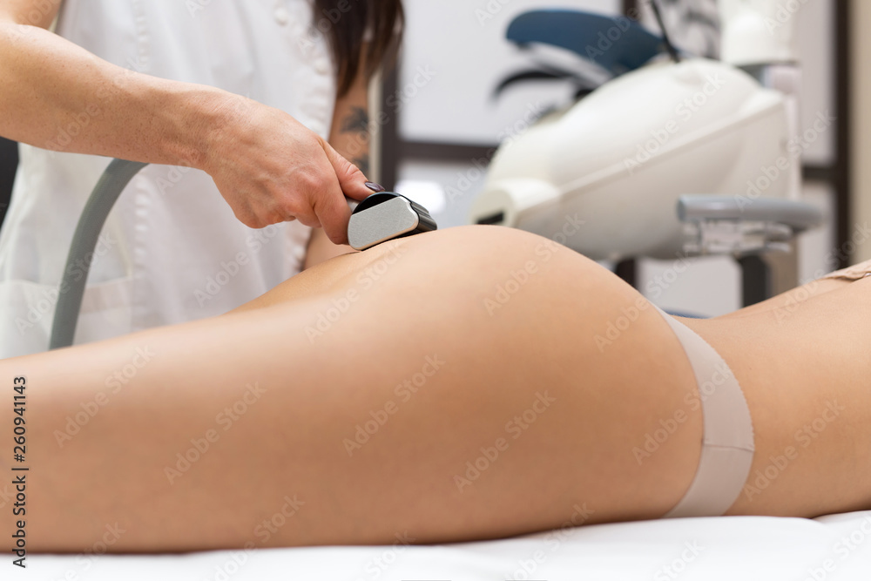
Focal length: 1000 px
* **measured depth of the blue headrest:** 154.7 centimetres
* **measured depth of the beige underwear:** 66.5 centimetres
* **measured depth of the coiled hose:** 90.6 centimetres
* **measured depth of point x=76, y=18:** 98.2 centimetres
* **measured depth of point x=730, y=0:** 151.9 centimetres
* **measured depth of point x=279, y=166:** 74.6 centimetres
* **point x=468, y=405 depth estimate:** 63.0 centimetres
